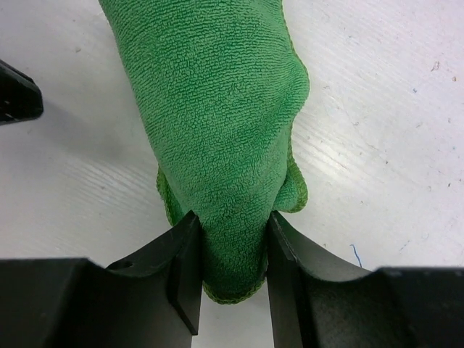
<question>how much distance between gripper fingers and the green towel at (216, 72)
Use centimeters.</question>
<answer>7.2 cm.</answer>
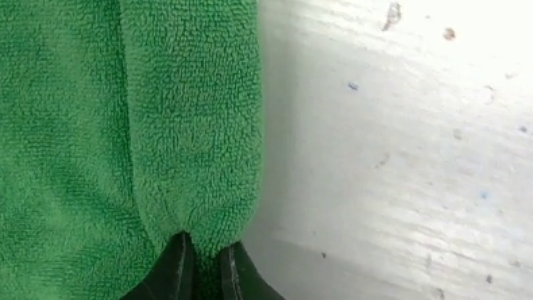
<question>how much distance between gripper fingers and the green towel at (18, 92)
Use centimeters.</question>
<answer>6.9 cm.</answer>
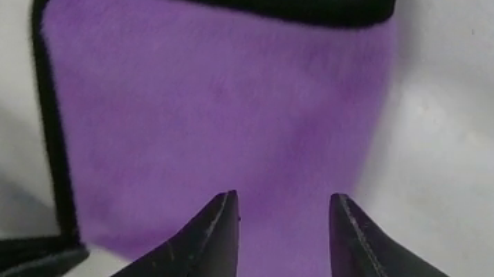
<question>how much distance between gripper fingers and the purple towel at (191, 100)
Use centimeters.</question>
<answer>8.9 cm.</answer>
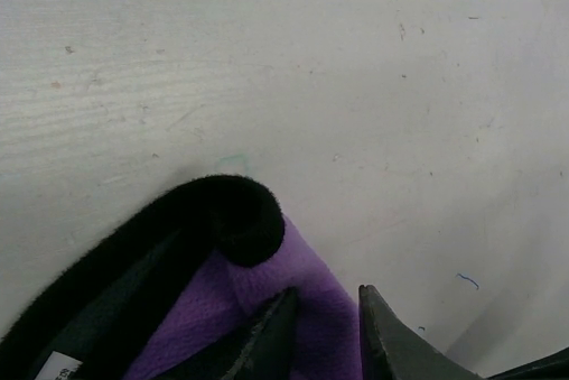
<question>how much distance between gripper fingers and the white label
Use centimeters.</question>
<answer>7.7 cm.</answer>
